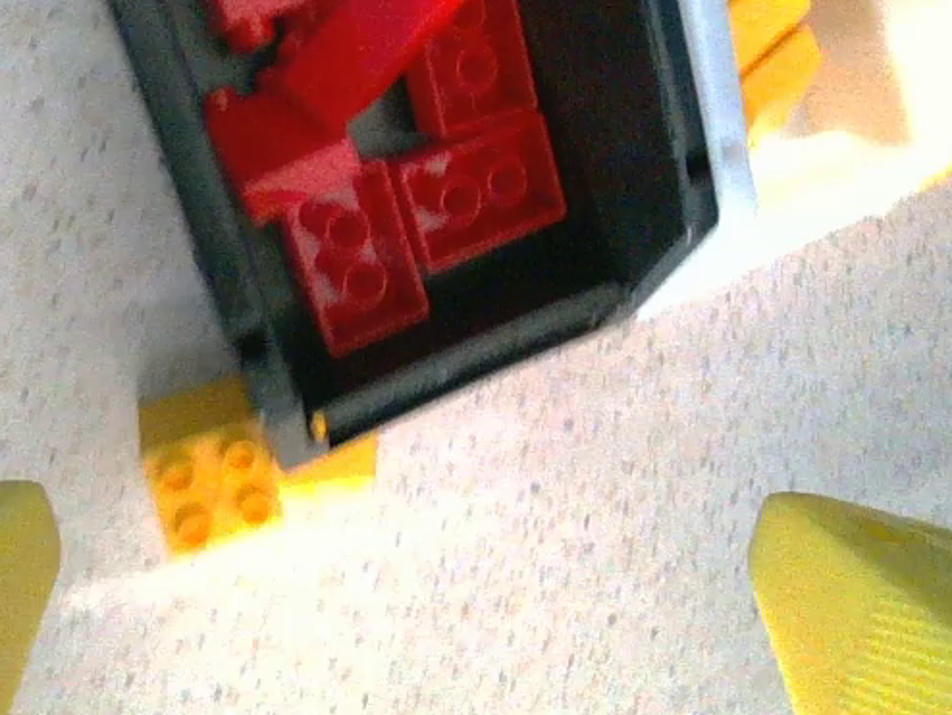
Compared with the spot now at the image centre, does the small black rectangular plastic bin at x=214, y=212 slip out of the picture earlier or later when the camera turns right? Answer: earlier
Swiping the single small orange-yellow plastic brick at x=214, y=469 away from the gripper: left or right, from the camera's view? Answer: left
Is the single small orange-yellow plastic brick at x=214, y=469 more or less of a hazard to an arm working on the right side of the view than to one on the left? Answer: less
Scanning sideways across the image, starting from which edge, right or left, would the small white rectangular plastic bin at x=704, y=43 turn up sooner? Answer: right
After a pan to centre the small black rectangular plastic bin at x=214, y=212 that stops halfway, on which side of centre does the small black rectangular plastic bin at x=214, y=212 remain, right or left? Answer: left
